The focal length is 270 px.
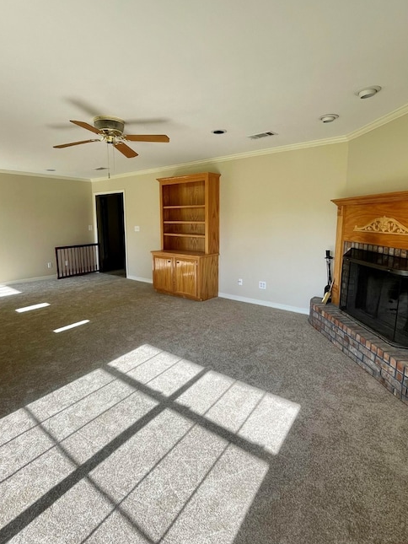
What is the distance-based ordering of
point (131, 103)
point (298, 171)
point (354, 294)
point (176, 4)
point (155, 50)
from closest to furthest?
point (176, 4), point (155, 50), point (131, 103), point (354, 294), point (298, 171)

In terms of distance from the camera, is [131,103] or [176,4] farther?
[131,103]

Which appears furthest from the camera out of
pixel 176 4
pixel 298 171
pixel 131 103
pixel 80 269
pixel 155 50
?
pixel 80 269

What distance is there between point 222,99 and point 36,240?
589 cm

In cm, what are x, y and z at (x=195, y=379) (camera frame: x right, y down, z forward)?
(-8, 97, 255)

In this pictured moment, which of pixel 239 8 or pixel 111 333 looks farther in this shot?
pixel 111 333

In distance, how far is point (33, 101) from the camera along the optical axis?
8.08ft

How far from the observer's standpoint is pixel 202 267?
4.82 m

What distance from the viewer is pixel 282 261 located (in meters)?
4.33

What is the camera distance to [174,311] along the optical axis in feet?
14.4

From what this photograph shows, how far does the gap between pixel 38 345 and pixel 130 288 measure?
278 centimetres

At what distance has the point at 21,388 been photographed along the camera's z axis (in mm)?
2443

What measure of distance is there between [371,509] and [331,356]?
5.31ft

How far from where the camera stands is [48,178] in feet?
21.4

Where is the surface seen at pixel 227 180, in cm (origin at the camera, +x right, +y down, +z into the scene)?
(41, -162, 474)

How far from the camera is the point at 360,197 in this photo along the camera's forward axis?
2.99m

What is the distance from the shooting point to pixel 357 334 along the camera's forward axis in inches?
109

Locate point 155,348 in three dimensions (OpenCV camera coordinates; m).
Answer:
(-0.55, 0.86, 3.13)

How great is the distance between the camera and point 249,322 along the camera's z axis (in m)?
3.88

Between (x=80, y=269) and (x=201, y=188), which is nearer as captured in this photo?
(x=201, y=188)

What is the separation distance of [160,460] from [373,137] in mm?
3773

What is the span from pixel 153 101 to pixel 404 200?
99.5 inches

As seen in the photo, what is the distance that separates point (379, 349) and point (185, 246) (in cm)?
395
